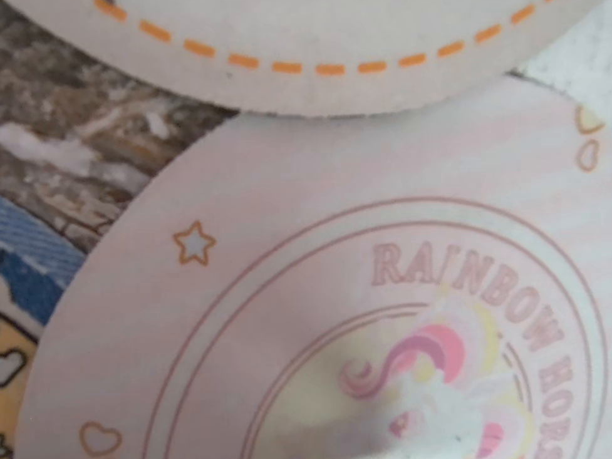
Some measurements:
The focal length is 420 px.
how far is point (127,290) from point (560,338) in real life Answer: That's roughly 4.3 inches.
depth from camera for point (560,338) Answer: 4.7 inches, roughly.
Check if point (175,89) is closer to camera than point (289,377). Yes or no? Answer: yes
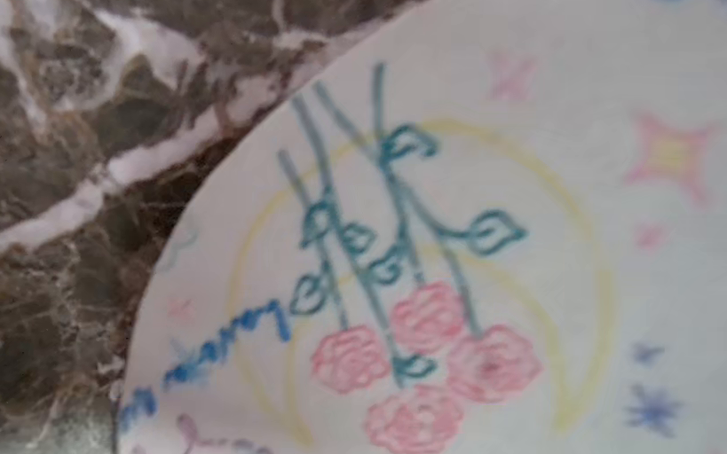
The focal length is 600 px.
how far is point (225,144) from point (645,46) in real life Answer: That's roughly 2.5 inches.
depth from camera for the coaster at (589,370) Answer: 4.1 inches, roughly.
